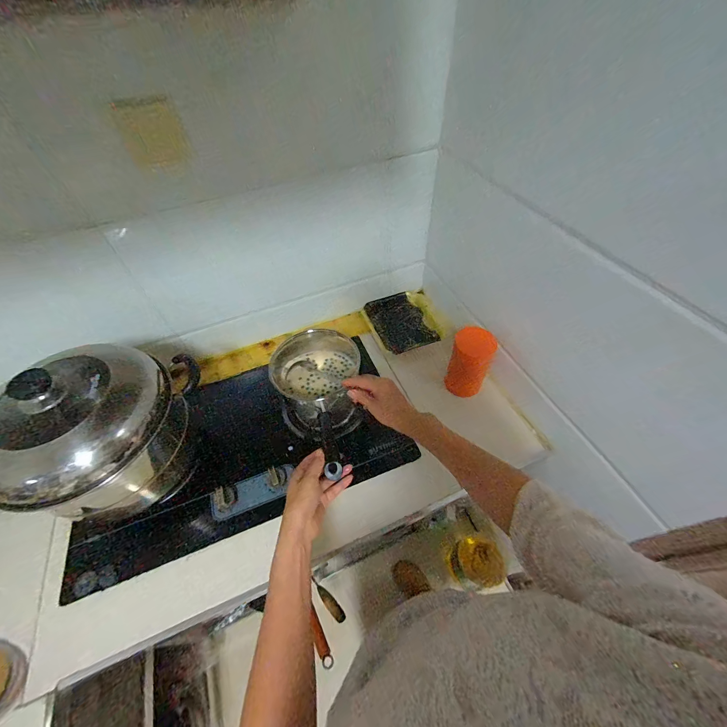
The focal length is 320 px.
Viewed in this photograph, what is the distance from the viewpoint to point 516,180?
0.552m

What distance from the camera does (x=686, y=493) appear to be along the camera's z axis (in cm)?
48.4

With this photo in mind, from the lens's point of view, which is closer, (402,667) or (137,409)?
(402,667)

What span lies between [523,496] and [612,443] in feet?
0.979

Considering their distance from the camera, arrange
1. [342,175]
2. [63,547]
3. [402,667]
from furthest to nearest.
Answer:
1. [342,175]
2. [63,547]
3. [402,667]

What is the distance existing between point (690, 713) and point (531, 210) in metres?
0.599

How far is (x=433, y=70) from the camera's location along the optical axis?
0.619 metres

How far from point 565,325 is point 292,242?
0.689 metres

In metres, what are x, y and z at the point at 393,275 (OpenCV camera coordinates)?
(0.090, -0.265, 0.953)

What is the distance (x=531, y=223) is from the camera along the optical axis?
1.837 feet

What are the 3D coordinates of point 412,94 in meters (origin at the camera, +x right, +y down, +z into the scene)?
(0.101, -0.556, 0.656)

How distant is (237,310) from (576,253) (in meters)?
0.779

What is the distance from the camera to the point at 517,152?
1.730 ft

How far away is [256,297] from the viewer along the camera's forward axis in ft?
2.936

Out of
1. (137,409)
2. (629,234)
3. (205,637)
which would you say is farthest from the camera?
(205,637)

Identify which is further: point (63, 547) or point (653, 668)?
point (63, 547)

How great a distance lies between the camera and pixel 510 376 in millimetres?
728

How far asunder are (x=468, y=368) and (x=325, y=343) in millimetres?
337

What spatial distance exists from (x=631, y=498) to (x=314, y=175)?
0.948 metres

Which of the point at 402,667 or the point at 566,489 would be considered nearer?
the point at 402,667

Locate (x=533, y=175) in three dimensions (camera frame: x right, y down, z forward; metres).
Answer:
(0.276, -0.305, 0.515)

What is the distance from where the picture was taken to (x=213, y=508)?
2.112 feet

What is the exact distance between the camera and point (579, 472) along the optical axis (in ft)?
2.082
